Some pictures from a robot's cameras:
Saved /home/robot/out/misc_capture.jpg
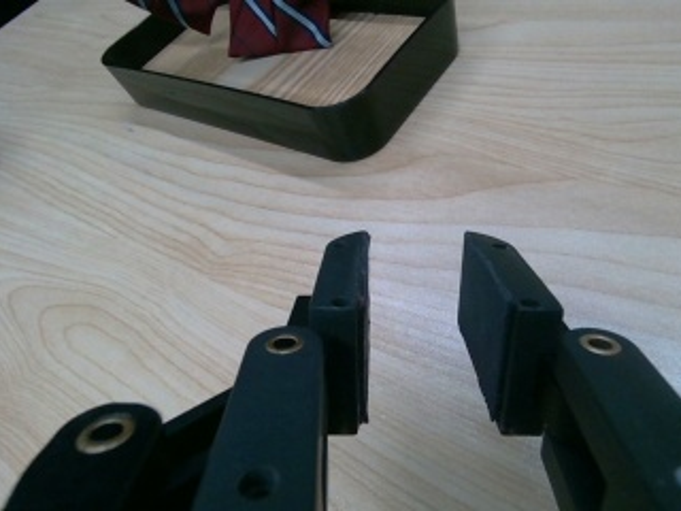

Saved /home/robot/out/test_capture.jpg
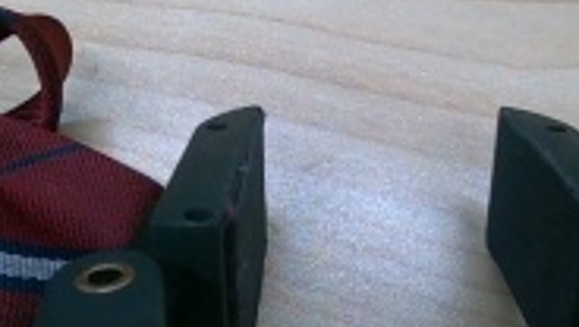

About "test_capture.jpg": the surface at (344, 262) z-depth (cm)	11.1
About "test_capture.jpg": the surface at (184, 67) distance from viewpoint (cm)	13.0
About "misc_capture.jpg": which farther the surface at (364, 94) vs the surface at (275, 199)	surface at (275, 199)
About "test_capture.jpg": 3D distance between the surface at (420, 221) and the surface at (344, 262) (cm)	1.4
